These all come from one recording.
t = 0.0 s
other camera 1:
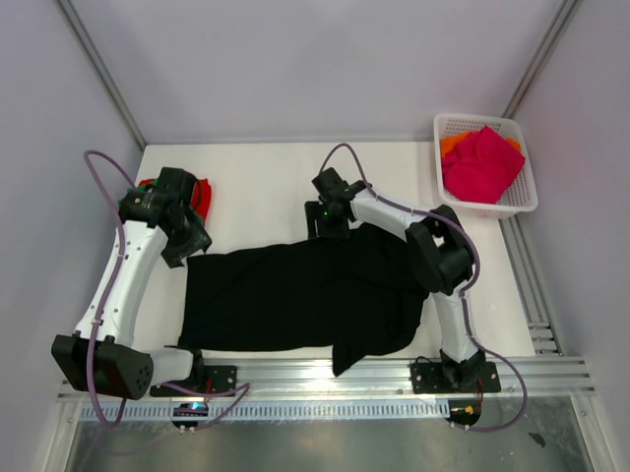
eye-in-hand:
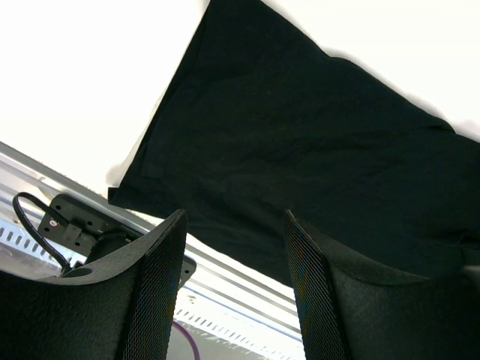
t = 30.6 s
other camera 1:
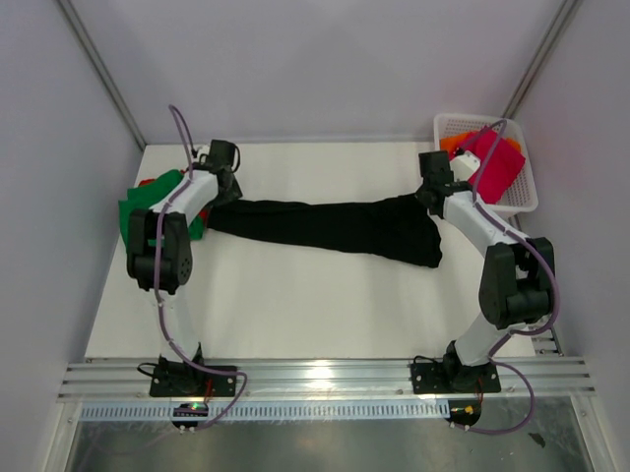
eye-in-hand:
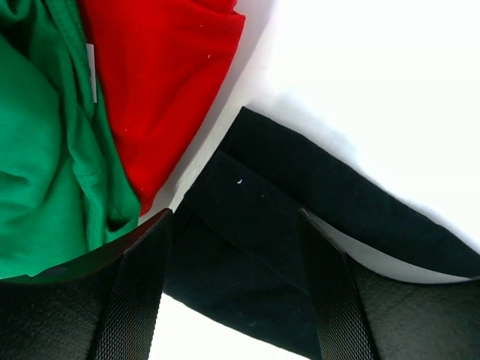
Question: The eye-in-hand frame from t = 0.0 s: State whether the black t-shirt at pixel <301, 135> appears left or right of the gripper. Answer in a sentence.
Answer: In the photo, the black t-shirt at pixel <301, 135> is found to the right of the gripper.

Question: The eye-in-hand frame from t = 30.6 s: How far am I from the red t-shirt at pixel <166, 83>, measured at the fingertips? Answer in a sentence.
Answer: The separation between the fingertips and the red t-shirt at pixel <166, 83> measures 0.078 m.

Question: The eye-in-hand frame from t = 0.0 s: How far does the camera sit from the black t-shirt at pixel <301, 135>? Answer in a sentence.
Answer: The black t-shirt at pixel <301, 135> appears at a camera distance of 0.316 m.

